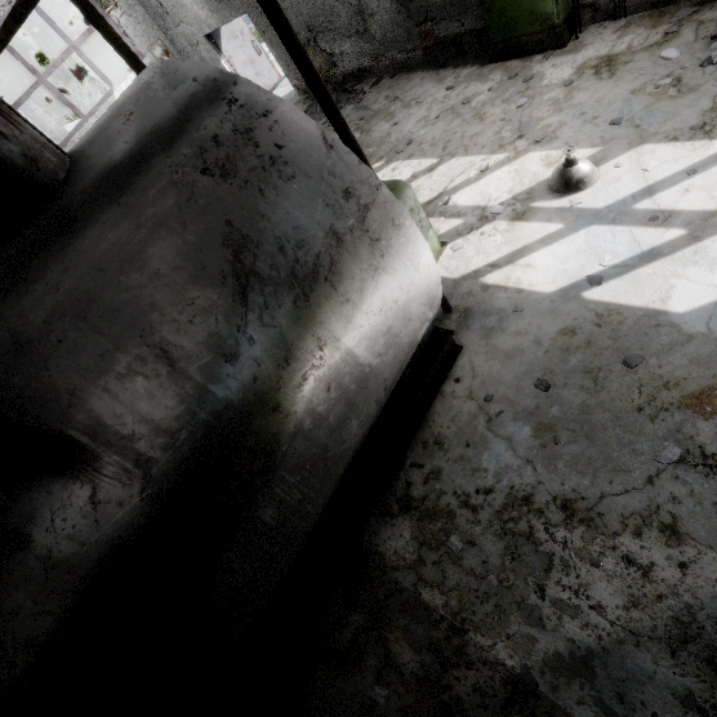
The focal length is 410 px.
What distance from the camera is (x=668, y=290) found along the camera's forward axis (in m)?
4.13

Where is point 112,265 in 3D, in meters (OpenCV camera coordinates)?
(-1.48, -0.56, 2.55)

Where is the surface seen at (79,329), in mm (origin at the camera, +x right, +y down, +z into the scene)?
(-1616, -165, 2457)

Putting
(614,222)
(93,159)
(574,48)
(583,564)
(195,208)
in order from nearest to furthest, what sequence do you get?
(195,208) → (93,159) → (583,564) → (614,222) → (574,48)

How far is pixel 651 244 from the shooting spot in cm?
447

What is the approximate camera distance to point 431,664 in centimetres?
353

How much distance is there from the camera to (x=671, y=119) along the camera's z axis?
5.17 metres

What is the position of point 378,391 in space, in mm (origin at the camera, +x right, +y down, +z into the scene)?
(182, 296, 3651)

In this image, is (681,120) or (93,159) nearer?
(93,159)

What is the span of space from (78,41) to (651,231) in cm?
1521

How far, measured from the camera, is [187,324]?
2561 millimetres

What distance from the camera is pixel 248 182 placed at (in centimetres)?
275

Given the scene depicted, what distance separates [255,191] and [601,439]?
3.62 metres

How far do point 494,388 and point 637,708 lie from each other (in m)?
2.81

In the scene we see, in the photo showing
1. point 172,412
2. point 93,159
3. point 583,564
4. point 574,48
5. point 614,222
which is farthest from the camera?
point 574,48

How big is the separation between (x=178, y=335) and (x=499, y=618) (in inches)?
136

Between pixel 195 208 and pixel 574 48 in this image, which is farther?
pixel 574 48

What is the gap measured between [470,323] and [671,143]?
328 cm

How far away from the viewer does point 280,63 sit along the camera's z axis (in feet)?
38.2

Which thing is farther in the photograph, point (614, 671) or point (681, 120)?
point (681, 120)

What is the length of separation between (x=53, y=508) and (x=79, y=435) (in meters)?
0.41

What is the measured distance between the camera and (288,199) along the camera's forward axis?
2.80m

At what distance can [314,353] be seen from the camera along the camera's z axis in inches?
115
